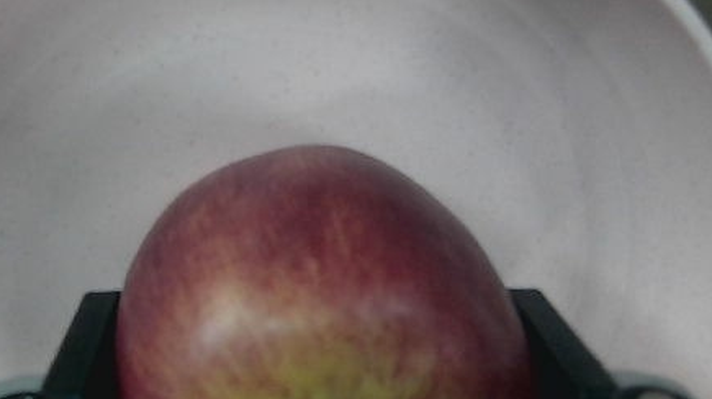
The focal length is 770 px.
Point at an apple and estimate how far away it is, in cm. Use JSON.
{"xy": [328, 380], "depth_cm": 10.7}
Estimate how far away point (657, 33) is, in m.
0.136
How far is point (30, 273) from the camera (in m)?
0.180
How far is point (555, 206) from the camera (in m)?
0.170
